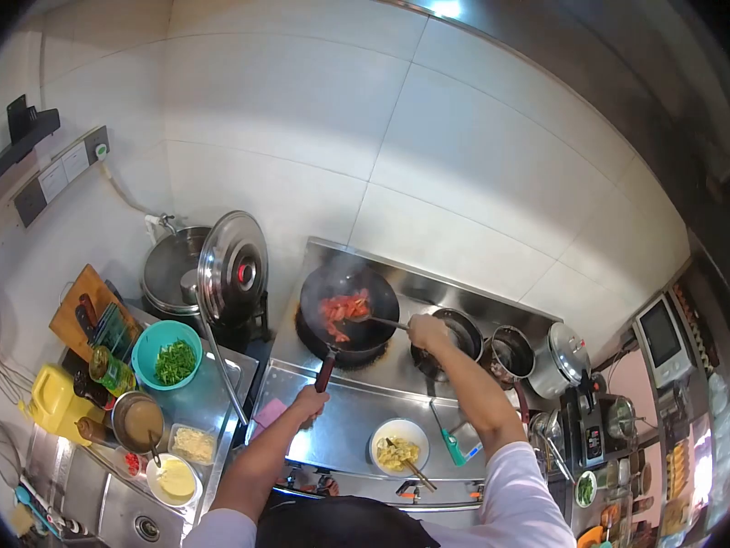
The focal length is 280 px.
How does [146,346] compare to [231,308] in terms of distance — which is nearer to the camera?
[146,346]

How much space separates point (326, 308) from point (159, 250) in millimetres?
685

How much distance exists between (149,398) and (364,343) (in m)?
0.73

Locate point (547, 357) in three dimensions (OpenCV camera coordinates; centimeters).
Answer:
(80.8, 36.2, 100.4)

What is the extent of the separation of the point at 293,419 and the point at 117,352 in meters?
0.56

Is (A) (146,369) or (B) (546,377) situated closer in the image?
(A) (146,369)

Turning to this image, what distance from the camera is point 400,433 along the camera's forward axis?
30.39 inches

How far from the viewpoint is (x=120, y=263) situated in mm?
729

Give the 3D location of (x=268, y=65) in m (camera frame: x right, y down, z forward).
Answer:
(-0.276, -0.607, 0.609)

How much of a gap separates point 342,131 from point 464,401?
74.8 cm

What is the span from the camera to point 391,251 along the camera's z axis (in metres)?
1.01

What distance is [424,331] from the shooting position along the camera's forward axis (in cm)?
60.2

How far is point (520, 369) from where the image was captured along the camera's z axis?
96.9 cm

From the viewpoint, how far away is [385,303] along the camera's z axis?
90.0 cm

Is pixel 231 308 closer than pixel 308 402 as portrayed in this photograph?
No

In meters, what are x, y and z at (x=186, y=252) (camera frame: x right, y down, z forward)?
(-0.690, -0.087, 0.924)

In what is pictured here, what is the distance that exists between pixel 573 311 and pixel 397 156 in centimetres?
113.5

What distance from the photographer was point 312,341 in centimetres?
84.9

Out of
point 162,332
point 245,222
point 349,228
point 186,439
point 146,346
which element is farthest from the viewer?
point 349,228

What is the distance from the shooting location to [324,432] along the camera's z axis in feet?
2.54

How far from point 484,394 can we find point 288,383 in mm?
636

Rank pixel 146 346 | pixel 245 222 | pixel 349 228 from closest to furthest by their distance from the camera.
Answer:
pixel 146 346, pixel 245 222, pixel 349 228

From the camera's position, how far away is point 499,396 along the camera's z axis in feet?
1.35
